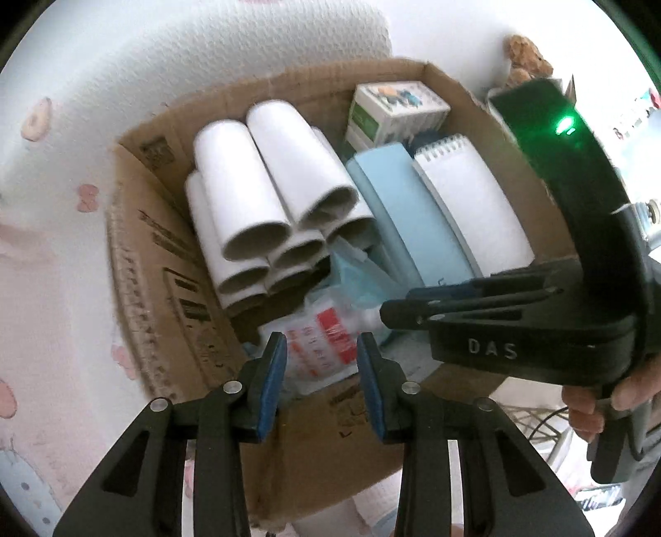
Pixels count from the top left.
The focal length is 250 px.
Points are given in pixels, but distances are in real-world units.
The distance of point <203, 222> from point <477, 87> is about 769 mm.
The distance of point <483, 205> from point <171, 142> is about 262 mm.
The distance of point <457, 426> from point <437, 123> is about 262 mm.
The depth at point <279, 66> is 195 mm.
Looking at point <171, 142> and point <437, 123>, the one further back is point <437, 123>.
